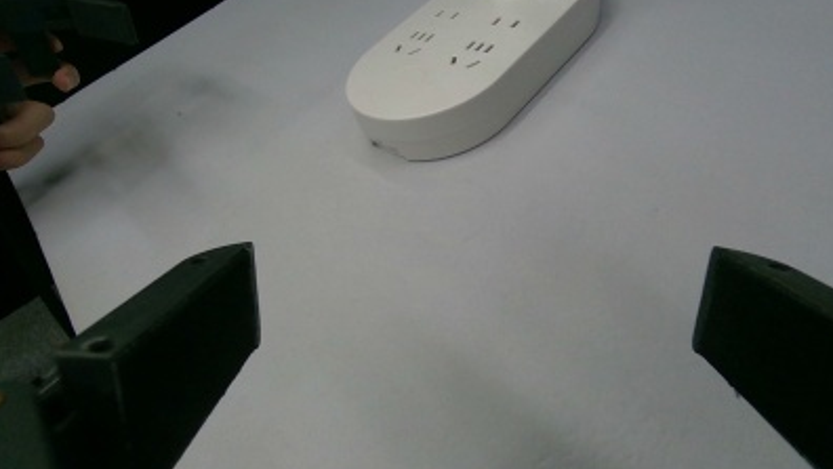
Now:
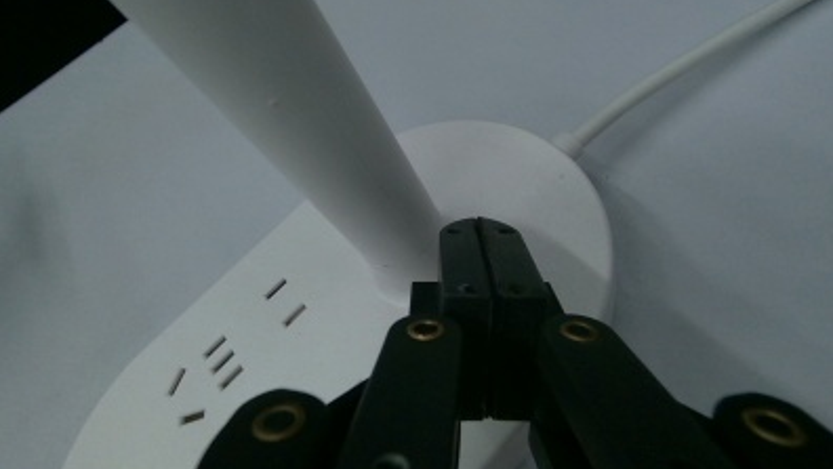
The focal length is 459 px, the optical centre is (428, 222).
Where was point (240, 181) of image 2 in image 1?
[369, 30]
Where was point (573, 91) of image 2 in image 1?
out of view
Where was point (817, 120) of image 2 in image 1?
out of view
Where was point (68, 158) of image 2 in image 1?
[217, 59]
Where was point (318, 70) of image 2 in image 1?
out of view
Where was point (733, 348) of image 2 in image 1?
[653, 6]
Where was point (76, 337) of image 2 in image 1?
[277, 111]
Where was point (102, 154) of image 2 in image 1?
[247, 50]
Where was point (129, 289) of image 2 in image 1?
[307, 85]
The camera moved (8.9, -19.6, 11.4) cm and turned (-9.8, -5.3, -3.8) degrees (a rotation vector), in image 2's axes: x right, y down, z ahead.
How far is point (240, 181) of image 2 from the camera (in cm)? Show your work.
Match in image 1: (369, 30)
Lens distortion: small
Without the rotation = (369, 30) rotated by (9.8, 5.3, 3.8) degrees = (425, -71)
Shift in y = -71 - 181 = -252 px
Pixels from centre = -71 - 222 = -293 px
Depth = (focal length × move down - pixels from centre × move ahead) / shift = (459 × (-19.6) - (-293) × 11.4) / (-252) = (-8996.4 - (-3340.2)) / (-252) = -5656.2 / (-252) = 22.4 cm
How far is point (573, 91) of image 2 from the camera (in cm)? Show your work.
Match in image 1: out of view, so can't triangulate
Estimated depth ≈ 17.7 cm
